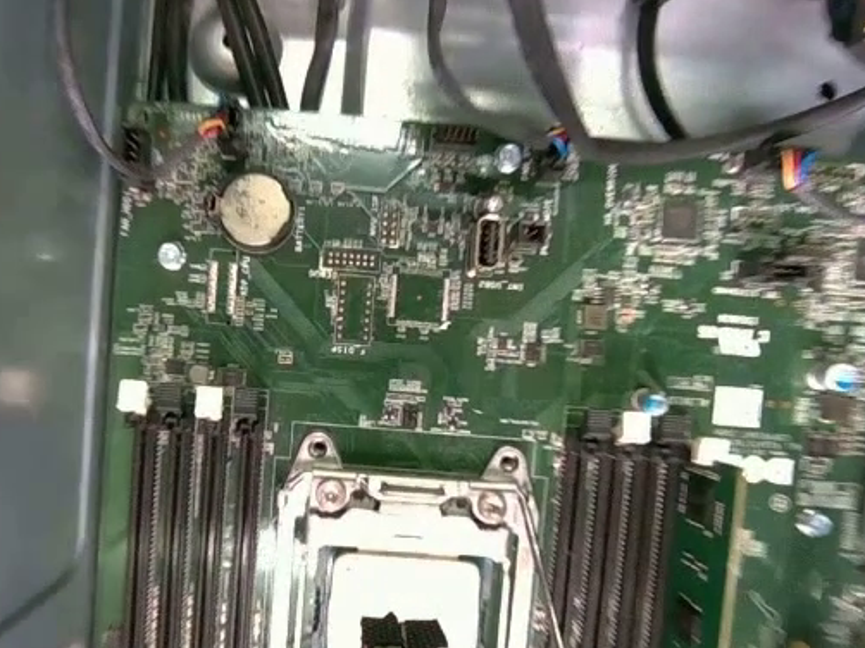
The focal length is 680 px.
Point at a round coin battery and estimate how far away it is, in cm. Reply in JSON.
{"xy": [252, 212], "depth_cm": 19.0}
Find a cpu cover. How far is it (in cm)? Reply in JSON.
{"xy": [402, 505], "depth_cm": 19.4}
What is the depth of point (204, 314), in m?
0.198
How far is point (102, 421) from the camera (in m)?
0.197
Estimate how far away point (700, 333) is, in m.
0.199
